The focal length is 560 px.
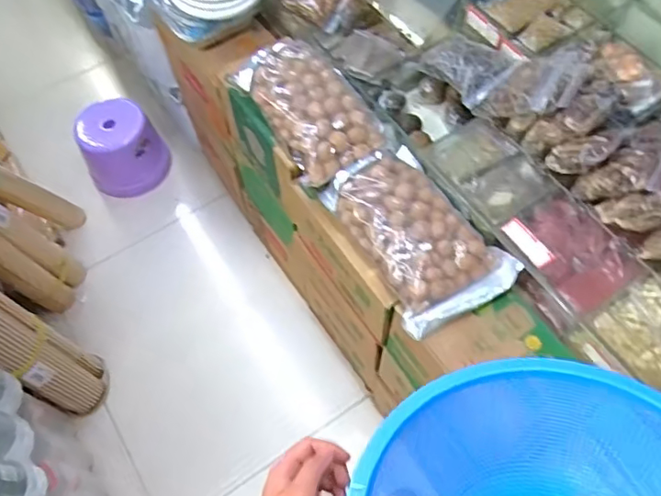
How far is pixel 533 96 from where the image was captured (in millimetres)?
920

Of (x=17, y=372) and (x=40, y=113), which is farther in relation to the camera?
(x=40, y=113)

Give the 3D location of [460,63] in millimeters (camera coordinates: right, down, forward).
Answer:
(236, -335, 1021)

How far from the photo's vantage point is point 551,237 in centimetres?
93.8

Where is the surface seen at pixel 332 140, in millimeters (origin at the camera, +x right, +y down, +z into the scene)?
(4, -195, 1023)

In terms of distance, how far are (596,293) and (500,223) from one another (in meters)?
0.21

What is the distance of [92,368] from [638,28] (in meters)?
1.43

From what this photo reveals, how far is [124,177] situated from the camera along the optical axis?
1638 mm

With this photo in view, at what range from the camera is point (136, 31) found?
140.4 cm

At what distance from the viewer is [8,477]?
3.139 ft

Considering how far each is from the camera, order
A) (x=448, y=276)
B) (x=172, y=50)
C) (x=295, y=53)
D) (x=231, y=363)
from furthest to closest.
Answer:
1. (x=231, y=363)
2. (x=172, y=50)
3. (x=295, y=53)
4. (x=448, y=276)

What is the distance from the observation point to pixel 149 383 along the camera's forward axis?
5.987 feet

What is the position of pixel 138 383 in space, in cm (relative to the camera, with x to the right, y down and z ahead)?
(-61.7, 43.4, 180.3)

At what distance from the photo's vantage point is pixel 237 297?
1.95 metres

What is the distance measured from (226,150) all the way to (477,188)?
68.4cm

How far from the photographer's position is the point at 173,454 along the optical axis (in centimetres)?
186.0

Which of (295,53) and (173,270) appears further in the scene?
(173,270)

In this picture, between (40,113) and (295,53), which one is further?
(40,113)

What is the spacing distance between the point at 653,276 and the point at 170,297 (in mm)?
1396

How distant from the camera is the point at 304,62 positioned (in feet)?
3.53

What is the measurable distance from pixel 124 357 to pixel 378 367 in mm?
916

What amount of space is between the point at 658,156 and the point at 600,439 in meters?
0.47

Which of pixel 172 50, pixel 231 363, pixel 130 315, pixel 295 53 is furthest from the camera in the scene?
pixel 231 363
